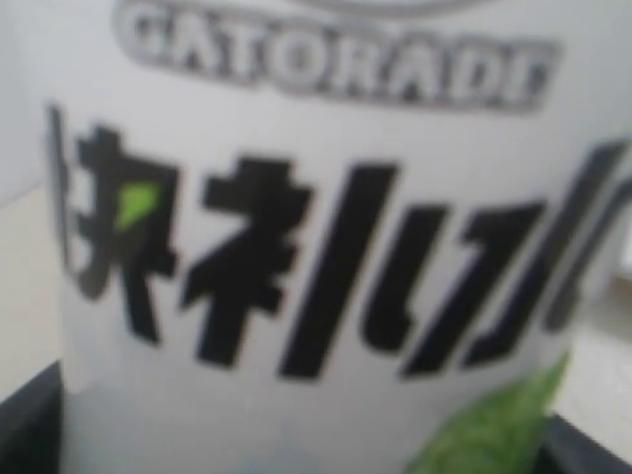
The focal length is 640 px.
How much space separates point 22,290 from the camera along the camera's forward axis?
236 mm

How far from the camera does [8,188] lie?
30.8 cm

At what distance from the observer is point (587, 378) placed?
0.529 ft

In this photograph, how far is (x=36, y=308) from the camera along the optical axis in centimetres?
22.4

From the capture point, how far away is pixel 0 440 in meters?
0.075

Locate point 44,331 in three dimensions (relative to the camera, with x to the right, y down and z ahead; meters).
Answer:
(-0.092, 0.032, 0.212)

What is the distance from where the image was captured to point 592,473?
3.08 inches

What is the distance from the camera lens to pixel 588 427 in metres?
0.149

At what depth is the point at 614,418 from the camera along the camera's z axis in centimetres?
15.0

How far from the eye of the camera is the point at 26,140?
0.311 m

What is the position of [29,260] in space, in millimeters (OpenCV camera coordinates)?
(-117, 10, 255)
